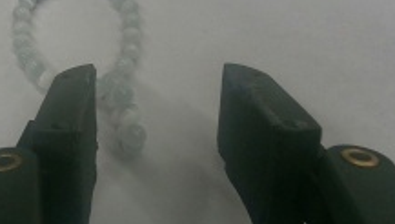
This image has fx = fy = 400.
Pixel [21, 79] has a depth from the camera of 11.8 centimetres.
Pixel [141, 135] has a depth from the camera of 11.5 centimetres.
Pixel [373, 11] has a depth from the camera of 14.3 centimetres.
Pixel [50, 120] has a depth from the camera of 7.3 centimetres.
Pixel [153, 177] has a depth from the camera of 11.1 centimetres.
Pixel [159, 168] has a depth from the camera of 11.3 centimetres.
